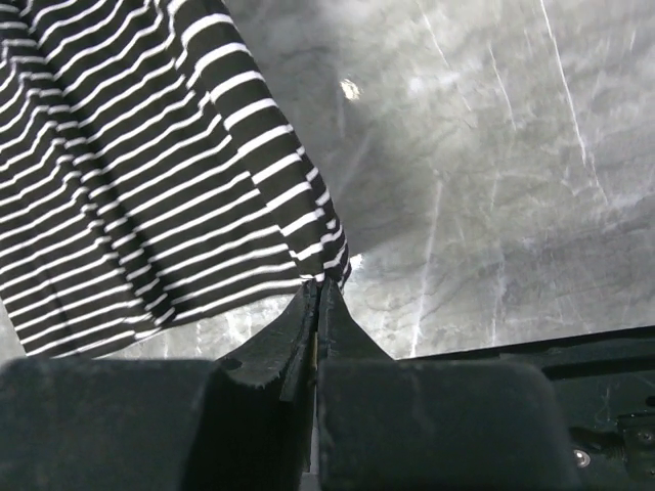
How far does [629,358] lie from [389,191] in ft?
0.436

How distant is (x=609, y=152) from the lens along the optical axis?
16.6cm

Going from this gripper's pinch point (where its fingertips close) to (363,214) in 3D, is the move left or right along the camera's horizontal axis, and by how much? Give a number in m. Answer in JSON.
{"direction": "right", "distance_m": 0.019}

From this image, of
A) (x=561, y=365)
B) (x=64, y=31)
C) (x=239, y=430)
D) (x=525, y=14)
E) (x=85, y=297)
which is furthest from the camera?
(x=85, y=297)

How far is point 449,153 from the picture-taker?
0.183 meters

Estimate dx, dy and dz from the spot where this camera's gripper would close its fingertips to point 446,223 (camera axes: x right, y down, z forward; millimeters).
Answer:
(58, -28, 42)

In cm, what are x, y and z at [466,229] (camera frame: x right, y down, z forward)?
(6.1, -0.7, 18.9)

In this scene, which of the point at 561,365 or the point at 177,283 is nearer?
the point at 561,365

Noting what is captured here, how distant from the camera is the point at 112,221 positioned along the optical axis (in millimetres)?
229

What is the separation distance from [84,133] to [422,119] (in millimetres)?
185

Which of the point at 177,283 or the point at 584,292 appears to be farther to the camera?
the point at 177,283

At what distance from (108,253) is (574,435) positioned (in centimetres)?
26.3

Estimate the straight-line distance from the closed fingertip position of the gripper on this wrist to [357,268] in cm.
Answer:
6.2

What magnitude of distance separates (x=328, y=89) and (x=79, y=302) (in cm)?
19.9

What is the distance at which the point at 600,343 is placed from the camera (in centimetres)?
18.4

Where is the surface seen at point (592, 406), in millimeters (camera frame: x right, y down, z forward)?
(118, 75, 184)

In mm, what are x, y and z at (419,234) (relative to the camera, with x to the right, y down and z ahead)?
(41, -4, 196)

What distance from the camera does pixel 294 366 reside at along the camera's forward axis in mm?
76

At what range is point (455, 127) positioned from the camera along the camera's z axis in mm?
179

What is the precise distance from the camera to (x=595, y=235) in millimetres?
175

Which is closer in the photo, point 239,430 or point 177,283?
point 239,430

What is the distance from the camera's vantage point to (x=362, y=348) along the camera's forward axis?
8.6cm

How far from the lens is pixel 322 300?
12.4 cm

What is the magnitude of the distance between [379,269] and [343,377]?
17.4cm

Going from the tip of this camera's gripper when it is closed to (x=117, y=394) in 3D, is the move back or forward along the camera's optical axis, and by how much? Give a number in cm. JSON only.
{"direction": "back", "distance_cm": 11.7}

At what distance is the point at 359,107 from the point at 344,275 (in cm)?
7.9

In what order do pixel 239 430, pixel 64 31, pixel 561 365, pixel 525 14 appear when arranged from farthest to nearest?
1. pixel 64 31
2. pixel 561 365
3. pixel 525 14
4. pixel 239 430
